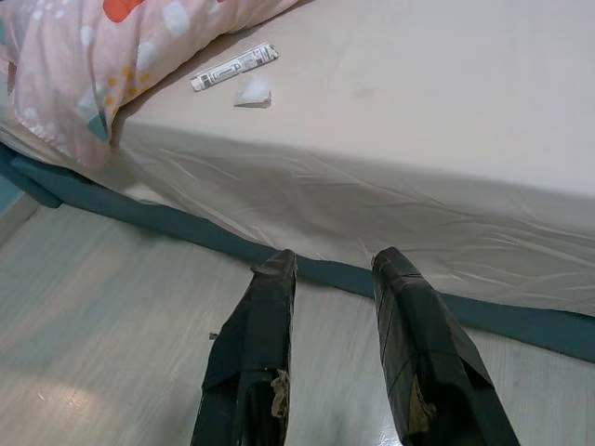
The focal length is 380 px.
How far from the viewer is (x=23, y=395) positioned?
0.866 meters

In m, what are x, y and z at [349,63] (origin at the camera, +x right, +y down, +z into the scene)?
(0.077, -0.231, 0.565)

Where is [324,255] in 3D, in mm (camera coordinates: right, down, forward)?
(46, 65, 644)

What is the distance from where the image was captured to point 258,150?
1.720ft

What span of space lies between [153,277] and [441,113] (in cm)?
78.4

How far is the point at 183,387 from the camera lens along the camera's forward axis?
0.800m

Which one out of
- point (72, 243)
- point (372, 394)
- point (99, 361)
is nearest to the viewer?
point (372, 394)

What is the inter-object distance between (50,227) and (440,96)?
1157mm

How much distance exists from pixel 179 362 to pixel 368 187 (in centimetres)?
61.2

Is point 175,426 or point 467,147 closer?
point 467,147

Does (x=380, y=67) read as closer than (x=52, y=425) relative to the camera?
Yes

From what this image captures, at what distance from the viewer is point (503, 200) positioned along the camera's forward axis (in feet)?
1.345

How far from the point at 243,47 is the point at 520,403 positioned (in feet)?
2.515

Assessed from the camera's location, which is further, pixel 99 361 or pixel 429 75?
pixel 99 361

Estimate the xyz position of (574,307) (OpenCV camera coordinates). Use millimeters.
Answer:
(359, 116, 487)

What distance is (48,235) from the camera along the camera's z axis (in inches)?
44.25

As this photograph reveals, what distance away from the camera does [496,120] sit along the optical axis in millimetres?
448

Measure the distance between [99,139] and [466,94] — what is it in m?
0.553

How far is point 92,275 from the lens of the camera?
100.2 centimetres

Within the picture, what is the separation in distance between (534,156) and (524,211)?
6.2 centimetres

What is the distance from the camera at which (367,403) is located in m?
0.681

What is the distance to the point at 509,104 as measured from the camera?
1.503 feet

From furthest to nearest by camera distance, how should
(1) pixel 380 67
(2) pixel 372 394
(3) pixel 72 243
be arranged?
(3) pixel 72 243, (2) pixel 372 394, (1) pixel 380 67
